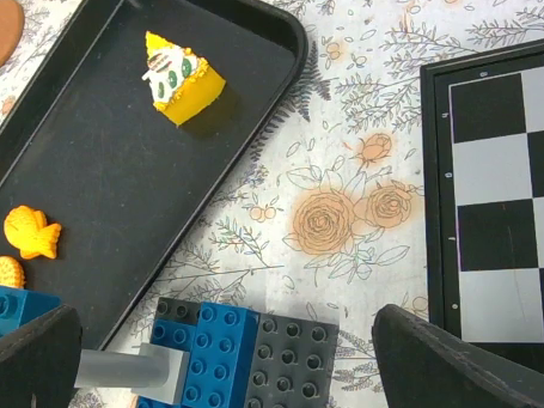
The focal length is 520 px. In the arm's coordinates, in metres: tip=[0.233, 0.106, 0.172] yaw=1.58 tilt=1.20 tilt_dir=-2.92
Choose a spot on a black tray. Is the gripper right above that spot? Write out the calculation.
Black tray: pixel (89, 158)
Going straight down, the gripper lands at: (372, 355)
Error right in the image ≈ -0.224 m
Error up in the image ≈ 0.174 m
Image right, in the arm's axes = (cos(yaw), sin(yaw)) = (cos(1.58), sin(1.58)) = (-0.009, 1.000)
Image up, in the arm's axes = (-sin(yaw), cos(yaw)) = (-1.000, -0.009)
Move = error right * image right + error up * image up = -0.224 * (-0.009, 1.000) + 0.174 * (-1.000, -0.009) = (-0.172, -0.226) m
New position = tip + move = (0.233, 0.106) + (-0.172, -0.226) = (0.061, -0.120) m
Length of the move = sqrt((-0.172)^2 + (-0.226)^2) = 0.284 m
Lined up (within 0.02 m)? 0.284 >= 0.02, so no
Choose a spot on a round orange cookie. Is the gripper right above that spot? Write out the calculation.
Round orange cookie: pixel (4, 271)
Going straight down, the gripper lands at: (372, 355)
Error right in the image ≈ -0.300 m
Error up in the image ≈ 0.082 m
Image right, in the arm's axes = (cos(yaw), sin(yaw)) = (cos(1.58), sin(1.58)) = (-0.009, 1.000)
Image up, in the arm's axes = (-sin(yaw), cos(yaw)) = (-1.000, -0.009)
Move = error right * image right + error up * image up = -0.300 * (-0.009, 1.000) + 0.082 * (-1.000, -0.009) = (-0.079, -0.301) m
New position = tip + move = (0.233, 0.106) + (-0.079, -0.301) = (0.154, -0.195) m
Length of the move = sqrt((-0.079)^2 + (-0.301)^2) = 0.311 m
Lined up (within 0.02 m)? 0.311 >= 0.02, so no
